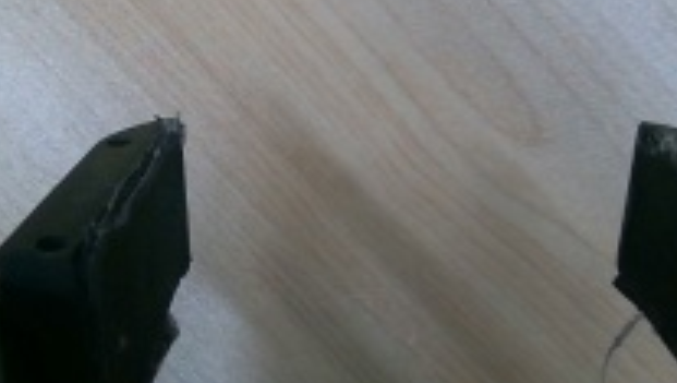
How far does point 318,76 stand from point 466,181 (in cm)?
3.2

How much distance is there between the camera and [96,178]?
0.081 metres

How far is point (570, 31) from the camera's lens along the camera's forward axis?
0.406 ft

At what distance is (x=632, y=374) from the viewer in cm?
12.5

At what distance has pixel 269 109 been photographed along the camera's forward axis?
4.99 inches

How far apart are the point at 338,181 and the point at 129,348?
57 millimetres

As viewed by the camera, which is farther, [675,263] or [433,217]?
[433,217]

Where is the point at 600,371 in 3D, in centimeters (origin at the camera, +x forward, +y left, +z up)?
(12.5, -4.5, -3.1)

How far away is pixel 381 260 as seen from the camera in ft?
0.414

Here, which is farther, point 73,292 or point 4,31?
point 4,31

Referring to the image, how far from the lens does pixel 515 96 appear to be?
0.125m

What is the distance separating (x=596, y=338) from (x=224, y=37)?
0.277 feet

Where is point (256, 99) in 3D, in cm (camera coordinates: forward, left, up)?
(12.7, 1.5, 1.7)

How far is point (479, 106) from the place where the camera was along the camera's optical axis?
125 mm

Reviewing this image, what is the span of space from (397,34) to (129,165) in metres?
0.059

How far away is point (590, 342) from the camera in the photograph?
0.409 feet

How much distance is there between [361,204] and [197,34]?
4.2cm

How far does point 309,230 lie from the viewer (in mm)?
127

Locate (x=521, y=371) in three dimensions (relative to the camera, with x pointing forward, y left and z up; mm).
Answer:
(125, -32, -31)

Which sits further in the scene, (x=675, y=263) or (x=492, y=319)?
(x=492, y=319)

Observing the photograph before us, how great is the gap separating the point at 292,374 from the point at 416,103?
5.3 cm
